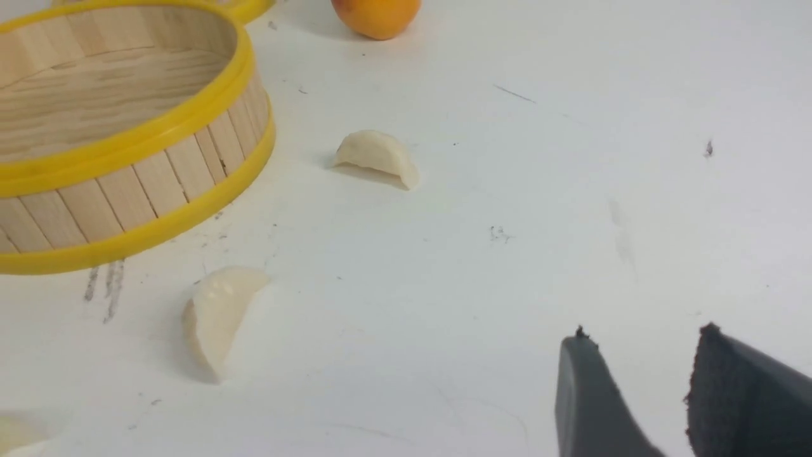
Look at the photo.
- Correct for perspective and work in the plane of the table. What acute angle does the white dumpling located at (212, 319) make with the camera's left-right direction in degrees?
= 77
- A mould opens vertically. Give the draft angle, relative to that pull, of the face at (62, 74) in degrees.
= 86
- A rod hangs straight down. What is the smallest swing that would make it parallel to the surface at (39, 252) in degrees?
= 5
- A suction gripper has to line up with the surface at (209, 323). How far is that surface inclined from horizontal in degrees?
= 74
